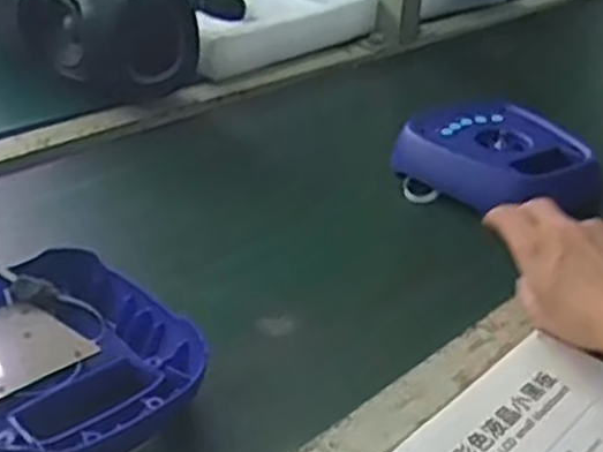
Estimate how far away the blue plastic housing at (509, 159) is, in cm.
83.1
